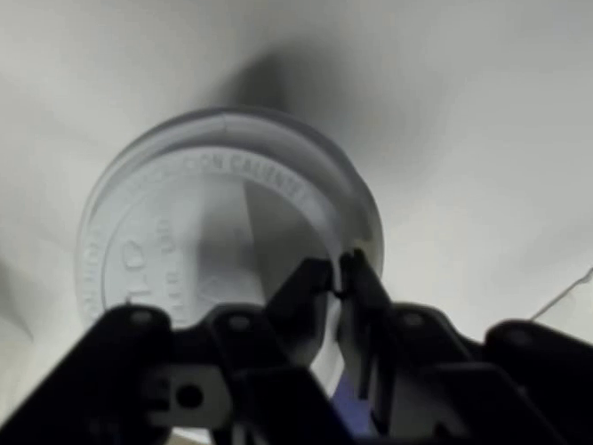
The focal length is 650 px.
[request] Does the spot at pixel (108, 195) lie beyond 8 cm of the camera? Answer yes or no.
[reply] Yes
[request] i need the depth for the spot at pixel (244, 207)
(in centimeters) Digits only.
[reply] 18.3
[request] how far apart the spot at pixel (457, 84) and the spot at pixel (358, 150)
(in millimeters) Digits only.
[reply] 49
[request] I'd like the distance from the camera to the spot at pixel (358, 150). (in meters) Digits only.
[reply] 0.293
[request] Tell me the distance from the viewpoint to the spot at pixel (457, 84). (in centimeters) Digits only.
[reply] 29.0
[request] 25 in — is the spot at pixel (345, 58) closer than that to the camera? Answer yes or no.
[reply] Yes
